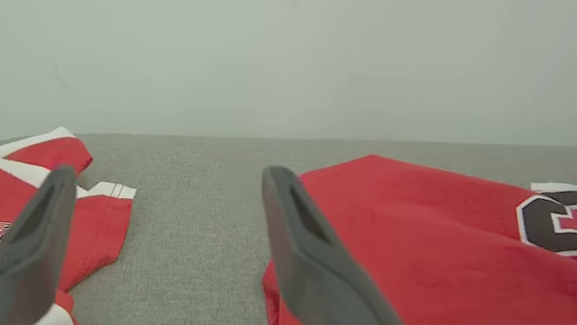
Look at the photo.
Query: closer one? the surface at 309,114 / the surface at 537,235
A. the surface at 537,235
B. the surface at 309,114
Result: A
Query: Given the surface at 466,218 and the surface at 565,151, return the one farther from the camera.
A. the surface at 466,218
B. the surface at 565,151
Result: B
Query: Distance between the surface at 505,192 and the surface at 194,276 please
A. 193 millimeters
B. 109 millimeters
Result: A
